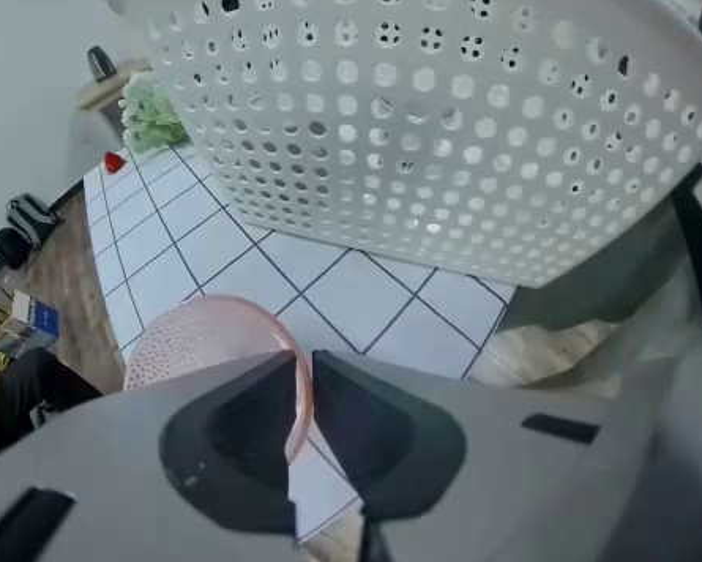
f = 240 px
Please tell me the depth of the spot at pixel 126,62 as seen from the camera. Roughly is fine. Roughly 761 millimetres
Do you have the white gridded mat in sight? Yes
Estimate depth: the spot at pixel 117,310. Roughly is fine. Roughly 169 millimetres
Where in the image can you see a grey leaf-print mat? Can't see any grey leaf-print mat
